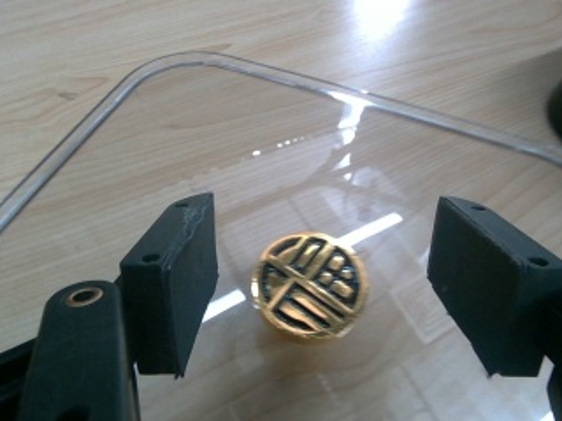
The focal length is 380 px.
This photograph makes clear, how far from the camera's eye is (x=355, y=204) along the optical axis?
16.5cm

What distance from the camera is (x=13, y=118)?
7.27 inches

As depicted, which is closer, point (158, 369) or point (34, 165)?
point (158, 369)

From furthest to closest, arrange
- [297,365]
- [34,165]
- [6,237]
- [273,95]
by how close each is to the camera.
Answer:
1. [273,95]
2. [34,165]
3. [6,237]
4. [297,365]

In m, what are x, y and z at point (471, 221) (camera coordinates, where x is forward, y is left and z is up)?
(0.086, -0.044, -0.003)

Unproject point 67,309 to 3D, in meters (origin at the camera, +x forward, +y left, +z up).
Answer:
(0.064, 0.036, -0.017)

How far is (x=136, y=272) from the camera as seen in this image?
0.069 meters

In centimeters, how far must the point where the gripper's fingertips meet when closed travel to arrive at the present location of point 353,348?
4.6

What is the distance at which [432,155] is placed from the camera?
0.606 ft

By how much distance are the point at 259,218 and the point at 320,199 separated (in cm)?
2.8

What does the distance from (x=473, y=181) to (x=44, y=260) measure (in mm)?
185

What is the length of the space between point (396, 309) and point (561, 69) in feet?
0.673

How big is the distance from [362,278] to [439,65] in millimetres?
174

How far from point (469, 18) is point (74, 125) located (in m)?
0.260

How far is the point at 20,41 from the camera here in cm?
21.9

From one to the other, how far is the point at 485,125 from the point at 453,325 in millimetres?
117

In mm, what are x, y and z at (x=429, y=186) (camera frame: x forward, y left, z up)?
(174, -68, 11)

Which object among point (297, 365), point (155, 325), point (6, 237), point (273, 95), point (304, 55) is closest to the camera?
point (155, 325)

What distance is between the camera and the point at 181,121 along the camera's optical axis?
0.617 ft

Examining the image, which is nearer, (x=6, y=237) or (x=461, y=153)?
(x=6, y=237)

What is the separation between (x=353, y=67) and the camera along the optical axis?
22.1 centimetres

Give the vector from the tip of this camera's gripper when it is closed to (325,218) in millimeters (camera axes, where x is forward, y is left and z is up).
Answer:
(48, -7, 4)

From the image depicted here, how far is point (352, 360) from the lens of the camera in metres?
0.129

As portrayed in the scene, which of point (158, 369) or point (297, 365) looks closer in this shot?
point (158, 369)

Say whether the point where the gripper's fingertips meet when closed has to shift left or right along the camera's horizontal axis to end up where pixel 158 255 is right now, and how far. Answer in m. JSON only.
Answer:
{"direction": "left", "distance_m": 0.035}

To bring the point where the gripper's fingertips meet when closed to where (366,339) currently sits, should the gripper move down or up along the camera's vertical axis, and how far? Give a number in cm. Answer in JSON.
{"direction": "down", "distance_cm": 3.8}

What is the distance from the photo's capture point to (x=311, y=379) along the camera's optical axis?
0.410 feet
